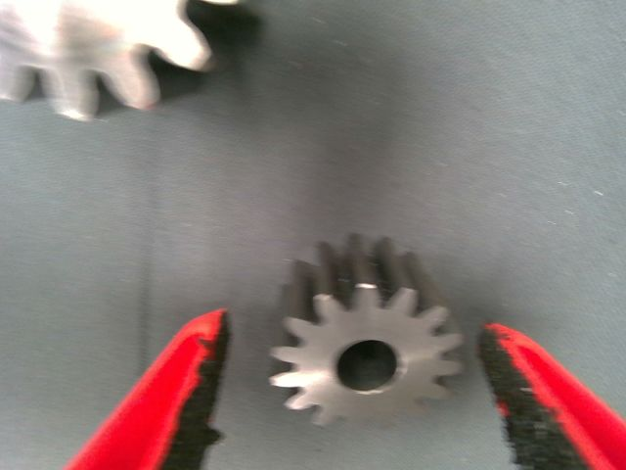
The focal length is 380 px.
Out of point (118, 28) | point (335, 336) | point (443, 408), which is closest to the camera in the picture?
point (118, 28)

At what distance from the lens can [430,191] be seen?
0.096m

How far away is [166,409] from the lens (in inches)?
2.61

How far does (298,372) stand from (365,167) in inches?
1.97

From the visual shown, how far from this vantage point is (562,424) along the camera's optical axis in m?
0.066

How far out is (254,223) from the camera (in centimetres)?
9.8

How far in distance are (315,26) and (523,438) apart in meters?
0.092

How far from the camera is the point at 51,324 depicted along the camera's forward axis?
0.359ft

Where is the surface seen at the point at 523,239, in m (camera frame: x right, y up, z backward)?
(0.056, 0.000, -0.103)

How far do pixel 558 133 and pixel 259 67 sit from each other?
72 millimetres

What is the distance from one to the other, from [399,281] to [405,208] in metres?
0.024

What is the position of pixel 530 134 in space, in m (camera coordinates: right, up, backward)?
(0.051, 0.025, -0.091)

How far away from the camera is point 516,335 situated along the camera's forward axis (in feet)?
0.308

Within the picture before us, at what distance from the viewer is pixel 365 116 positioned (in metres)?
0.087

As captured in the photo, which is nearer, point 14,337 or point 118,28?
point 118,28

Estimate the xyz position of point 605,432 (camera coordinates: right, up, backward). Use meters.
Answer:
(0.047, -0.032, -0.063)

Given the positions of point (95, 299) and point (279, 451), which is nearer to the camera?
point (95, 299)

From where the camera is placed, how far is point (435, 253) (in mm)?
104

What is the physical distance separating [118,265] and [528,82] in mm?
111

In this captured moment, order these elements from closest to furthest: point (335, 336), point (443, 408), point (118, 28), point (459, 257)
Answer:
point (118, 28)
point (335, 336)
point (459, 257)
point (443, 408)

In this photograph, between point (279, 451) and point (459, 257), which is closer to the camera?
point (459, 257)

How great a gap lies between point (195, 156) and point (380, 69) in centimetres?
4.7

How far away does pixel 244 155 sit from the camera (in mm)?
90
